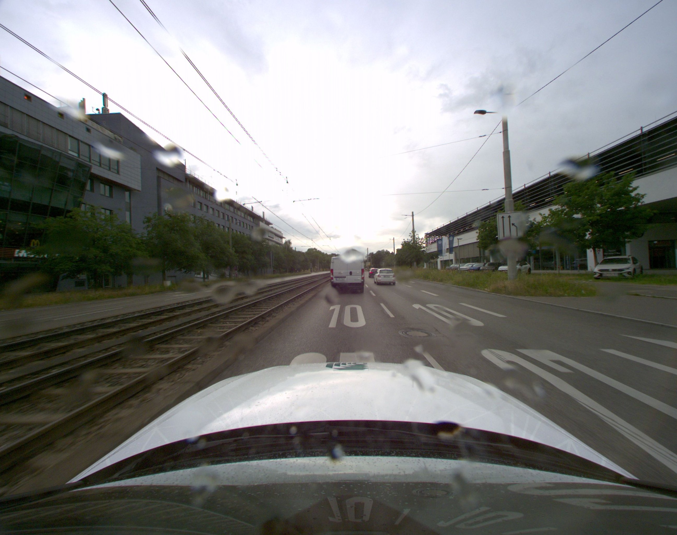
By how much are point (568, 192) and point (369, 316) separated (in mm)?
22941

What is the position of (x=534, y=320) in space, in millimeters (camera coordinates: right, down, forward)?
(5341, 1506, 7083)

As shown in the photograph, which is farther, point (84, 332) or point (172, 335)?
point (84, 332)

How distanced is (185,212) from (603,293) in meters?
37.7

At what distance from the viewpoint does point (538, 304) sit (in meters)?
9.95

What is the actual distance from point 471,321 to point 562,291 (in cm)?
872

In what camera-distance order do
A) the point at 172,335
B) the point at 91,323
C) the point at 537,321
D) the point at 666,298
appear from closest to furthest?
the point at 172,335
the point at 537,321
the point at 91,323
the point at 666,298

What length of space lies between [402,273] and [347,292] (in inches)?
1174

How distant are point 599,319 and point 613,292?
556 centimetres

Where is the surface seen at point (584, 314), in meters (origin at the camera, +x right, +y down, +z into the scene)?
(7.64, 1.50, 8.04)

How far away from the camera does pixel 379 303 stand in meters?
10.8

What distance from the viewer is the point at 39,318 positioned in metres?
10.9

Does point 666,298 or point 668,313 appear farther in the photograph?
point 666,298

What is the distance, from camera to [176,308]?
35.5 ft

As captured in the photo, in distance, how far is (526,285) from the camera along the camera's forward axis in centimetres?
1327

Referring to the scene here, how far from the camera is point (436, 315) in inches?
309

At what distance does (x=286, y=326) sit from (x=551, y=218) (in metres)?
25.5

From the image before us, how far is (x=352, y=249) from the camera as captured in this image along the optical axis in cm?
1432

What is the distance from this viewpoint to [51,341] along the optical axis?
6060 mm

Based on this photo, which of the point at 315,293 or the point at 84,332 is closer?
the point at 84,332

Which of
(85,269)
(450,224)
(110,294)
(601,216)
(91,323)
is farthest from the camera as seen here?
(450,224)

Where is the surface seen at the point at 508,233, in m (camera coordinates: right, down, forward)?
(9.79, -1.90, 15.01)

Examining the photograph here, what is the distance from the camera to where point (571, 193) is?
20547mm
